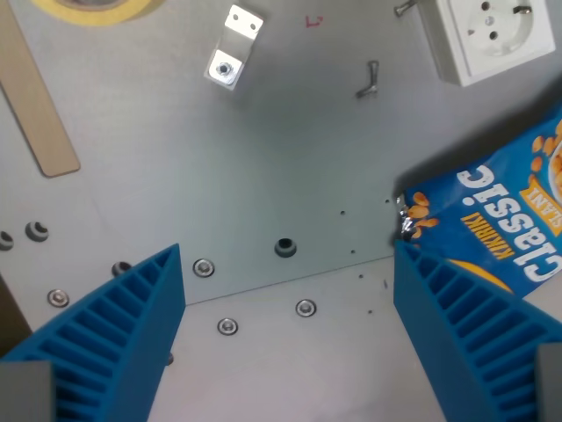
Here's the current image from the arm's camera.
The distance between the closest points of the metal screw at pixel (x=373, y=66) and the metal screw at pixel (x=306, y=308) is 0.176 m.
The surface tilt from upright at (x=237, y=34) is 72 degrees.
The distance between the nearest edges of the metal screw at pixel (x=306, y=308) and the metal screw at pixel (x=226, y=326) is 0.053 m.
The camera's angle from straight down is 23 degrees.
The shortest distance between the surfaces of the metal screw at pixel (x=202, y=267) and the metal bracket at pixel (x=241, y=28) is 0.147 m.
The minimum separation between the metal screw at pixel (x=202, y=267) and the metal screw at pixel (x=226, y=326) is 0.043 m.
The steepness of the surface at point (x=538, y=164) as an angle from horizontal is 21 degrees.
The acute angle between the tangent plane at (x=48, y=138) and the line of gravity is 89 degrees.
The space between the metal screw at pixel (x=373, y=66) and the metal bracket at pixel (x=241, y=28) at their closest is 0.082 m.
